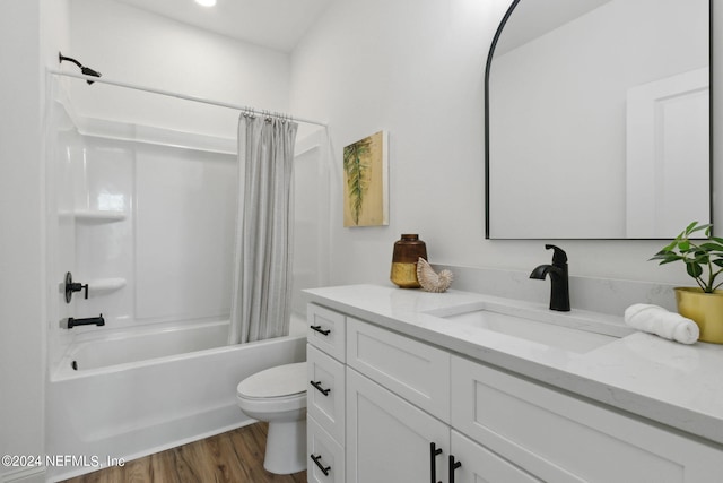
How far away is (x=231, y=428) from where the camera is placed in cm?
194

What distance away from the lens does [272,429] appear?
1.62m

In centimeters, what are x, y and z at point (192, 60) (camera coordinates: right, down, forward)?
(-131, -141, 268)

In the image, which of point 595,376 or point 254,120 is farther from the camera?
point 254,120

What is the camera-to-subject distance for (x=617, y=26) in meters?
0.98

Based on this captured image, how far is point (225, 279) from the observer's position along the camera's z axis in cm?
280

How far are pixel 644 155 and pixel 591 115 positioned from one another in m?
0.20

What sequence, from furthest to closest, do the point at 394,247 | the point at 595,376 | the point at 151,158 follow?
the point at 151,158 > the point at 394,247 > the point at 595,376

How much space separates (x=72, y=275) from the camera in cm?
214

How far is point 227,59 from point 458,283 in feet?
8.66

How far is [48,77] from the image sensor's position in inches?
61.1

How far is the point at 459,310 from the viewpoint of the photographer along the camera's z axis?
3.69ft

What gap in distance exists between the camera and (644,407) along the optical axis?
48cm

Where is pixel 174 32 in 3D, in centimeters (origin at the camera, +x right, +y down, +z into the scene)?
(-141, -158, 261)

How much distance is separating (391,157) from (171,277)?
6.23ft

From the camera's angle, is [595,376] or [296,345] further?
[296,345]

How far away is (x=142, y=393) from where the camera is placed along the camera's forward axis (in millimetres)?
1723

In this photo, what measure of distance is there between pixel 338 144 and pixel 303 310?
1275 mm

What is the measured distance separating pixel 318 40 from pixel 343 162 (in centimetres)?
108

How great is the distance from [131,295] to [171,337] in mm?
403

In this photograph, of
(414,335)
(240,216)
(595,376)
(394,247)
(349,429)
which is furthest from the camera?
(240,216)

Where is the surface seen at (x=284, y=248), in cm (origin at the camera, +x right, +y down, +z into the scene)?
(-48, 4, 213)

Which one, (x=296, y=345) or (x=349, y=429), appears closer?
(x=349, y=429)
